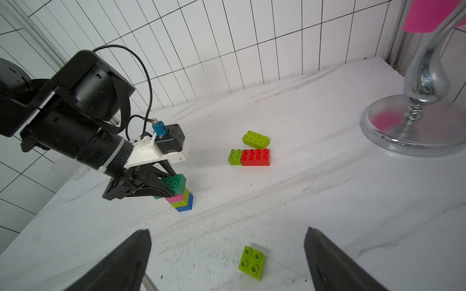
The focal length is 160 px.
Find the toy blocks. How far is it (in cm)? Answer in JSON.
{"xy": [182, 199], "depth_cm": 32.7}
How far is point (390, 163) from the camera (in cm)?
29.2
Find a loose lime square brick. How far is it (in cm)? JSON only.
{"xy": [252, 262], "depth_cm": 24.4}
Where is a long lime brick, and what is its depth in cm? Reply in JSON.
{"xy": [255, 138], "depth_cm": 41.2}
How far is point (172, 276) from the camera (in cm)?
28.2
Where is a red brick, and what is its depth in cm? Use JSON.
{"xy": [254, 157], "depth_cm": 37.4}
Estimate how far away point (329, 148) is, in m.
0.35
